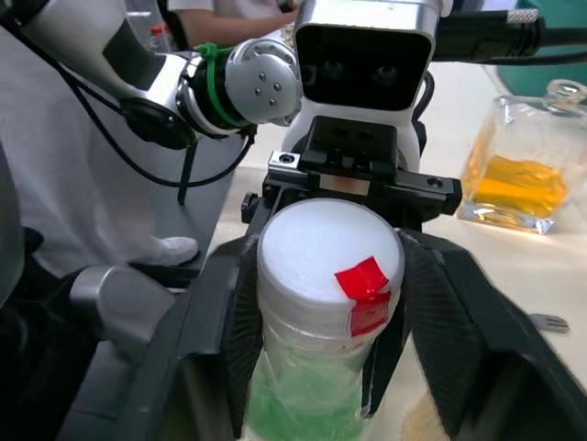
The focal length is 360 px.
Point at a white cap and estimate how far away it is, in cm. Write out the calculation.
Pixel: (316, 239)
Edge pixels: (259, 271), (403, 271)
Apparent span = 403 - 259 = 144 px
Actual span ≈ 3.3 cm
Depth = focal length * actual span / apparent span = 360 * 3.3 / 144 = 8.2 cm
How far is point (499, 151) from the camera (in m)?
0.331
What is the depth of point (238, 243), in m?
0.085
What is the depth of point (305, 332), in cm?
8.2
